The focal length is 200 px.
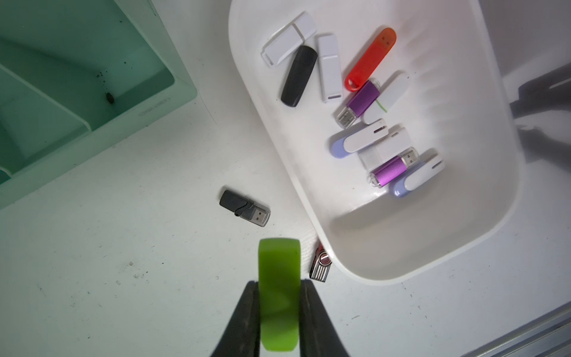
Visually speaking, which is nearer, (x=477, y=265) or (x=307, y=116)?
(x=307, y=116)

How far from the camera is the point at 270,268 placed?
0.267 feet

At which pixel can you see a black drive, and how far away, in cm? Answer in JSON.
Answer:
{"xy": [245, 208], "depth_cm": 21.0}

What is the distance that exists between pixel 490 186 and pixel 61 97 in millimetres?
357

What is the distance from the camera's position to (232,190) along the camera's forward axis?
0.215 meters

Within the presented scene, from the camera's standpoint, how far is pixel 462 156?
0.197 metres

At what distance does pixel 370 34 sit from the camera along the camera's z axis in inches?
7.57

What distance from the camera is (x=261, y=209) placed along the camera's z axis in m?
0.211

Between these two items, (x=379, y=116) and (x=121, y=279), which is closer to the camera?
(x=379, y=116)

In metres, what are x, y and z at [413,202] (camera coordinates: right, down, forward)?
(0.142, 0.027, 0.219)

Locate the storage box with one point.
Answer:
(417, 241)

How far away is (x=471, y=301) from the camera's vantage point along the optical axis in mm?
244

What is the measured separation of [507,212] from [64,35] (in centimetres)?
36.9

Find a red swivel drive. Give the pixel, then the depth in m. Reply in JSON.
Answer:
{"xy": [321, 267], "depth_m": 0.222}

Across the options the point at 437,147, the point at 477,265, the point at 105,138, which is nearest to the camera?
the point at 105,138

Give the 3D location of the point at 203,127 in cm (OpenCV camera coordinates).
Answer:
(-8.2, -4.6, 20.4)

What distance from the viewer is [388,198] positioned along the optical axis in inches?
8.56

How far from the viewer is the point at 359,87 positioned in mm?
194

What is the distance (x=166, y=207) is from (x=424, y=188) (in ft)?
0.924

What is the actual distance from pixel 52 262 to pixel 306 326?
311mm
